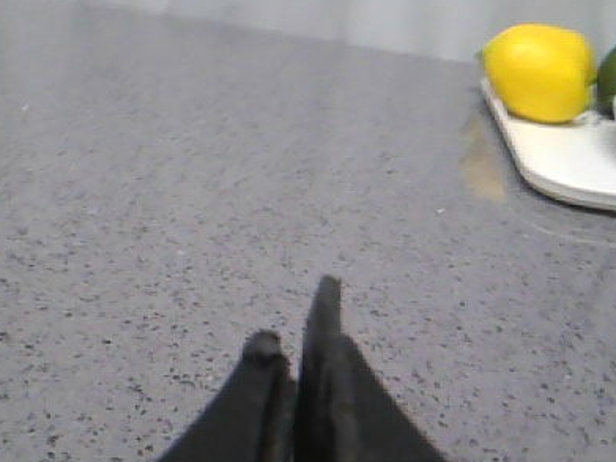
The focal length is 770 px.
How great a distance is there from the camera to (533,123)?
1.899 ft

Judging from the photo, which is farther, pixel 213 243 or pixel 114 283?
pixel 213 243

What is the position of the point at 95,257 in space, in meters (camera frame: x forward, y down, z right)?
(0.315, 0.011, -0.086)

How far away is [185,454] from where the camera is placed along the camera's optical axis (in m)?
0.083

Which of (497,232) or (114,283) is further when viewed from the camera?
(497,232)

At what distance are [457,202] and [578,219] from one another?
0.220ft

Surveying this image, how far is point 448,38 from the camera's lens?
76.3 centimetres

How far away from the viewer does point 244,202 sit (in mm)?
385

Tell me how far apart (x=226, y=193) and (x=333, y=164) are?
0.268 ft

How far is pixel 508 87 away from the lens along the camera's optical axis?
0.565 meters

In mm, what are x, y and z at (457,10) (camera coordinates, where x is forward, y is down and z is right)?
(751, -216, 146)

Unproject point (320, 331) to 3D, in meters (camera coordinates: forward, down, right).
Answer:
(0.118, 0.015, 0.002)

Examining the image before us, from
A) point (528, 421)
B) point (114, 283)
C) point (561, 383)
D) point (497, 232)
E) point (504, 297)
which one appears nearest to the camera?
point (528, 421)

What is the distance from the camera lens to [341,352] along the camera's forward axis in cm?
10.9

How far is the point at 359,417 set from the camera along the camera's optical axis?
0.091 m

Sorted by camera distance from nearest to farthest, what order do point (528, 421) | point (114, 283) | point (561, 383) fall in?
point (528, 421), point (561, 383), point (114, 283)

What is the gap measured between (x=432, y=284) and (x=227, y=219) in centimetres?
10.1

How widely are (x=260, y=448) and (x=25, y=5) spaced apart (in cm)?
73.3

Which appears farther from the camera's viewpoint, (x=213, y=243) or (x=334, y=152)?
(x=334, y=152)

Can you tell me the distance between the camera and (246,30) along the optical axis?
2.482ft

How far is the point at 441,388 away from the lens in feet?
0.871

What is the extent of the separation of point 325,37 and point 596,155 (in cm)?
33.0
